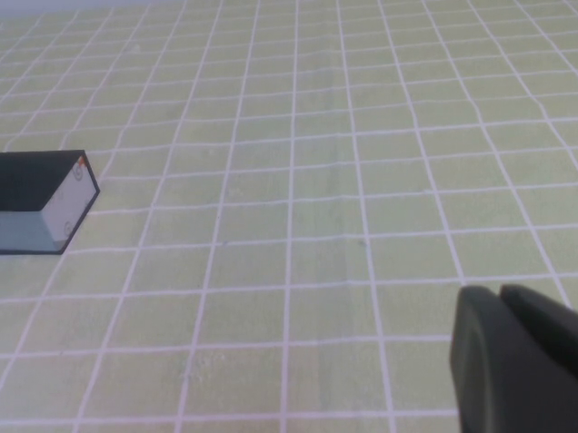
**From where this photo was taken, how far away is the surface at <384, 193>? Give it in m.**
0.379 meters, roughly.

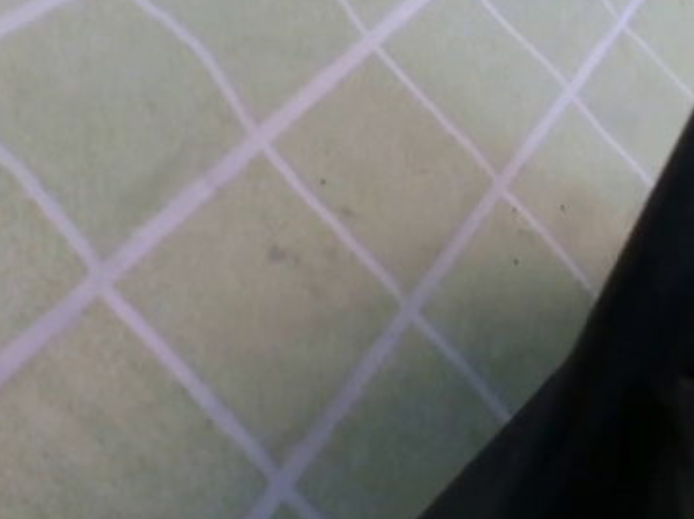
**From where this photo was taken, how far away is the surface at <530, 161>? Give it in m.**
0.247 meters, roughly.

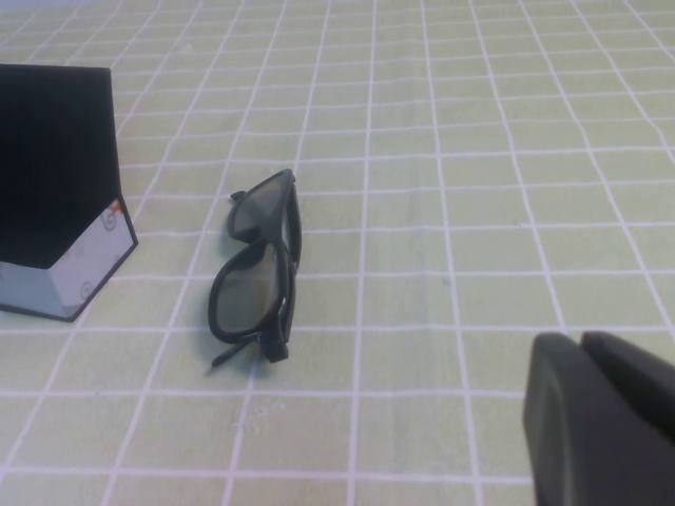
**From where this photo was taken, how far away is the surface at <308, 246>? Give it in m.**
0.381 meters, roughly.

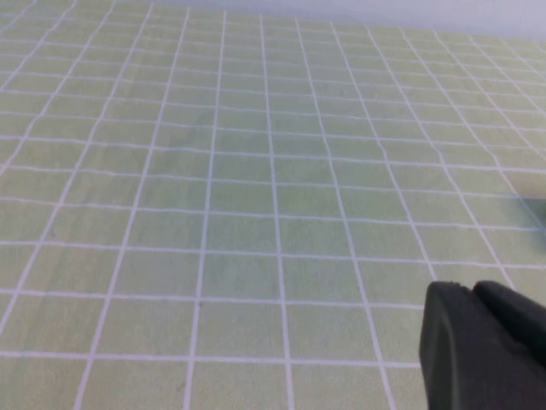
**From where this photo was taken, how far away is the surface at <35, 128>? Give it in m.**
0.438 meters, roughly.

